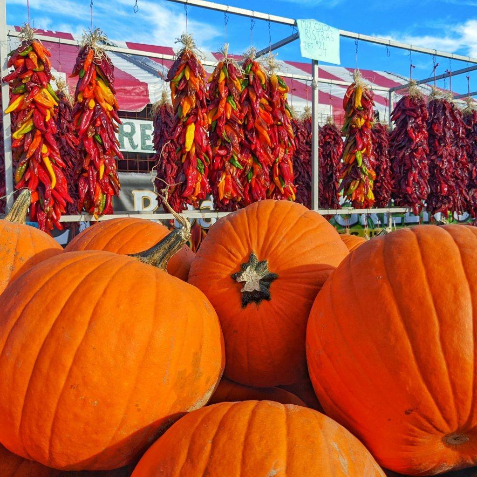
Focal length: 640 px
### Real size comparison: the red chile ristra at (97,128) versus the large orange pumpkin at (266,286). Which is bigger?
red chile ristra

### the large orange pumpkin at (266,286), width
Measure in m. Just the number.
0.25

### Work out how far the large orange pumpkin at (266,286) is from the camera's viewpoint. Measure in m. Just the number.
1.20

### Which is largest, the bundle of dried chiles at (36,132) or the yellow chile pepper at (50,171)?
bundle of dried chiles

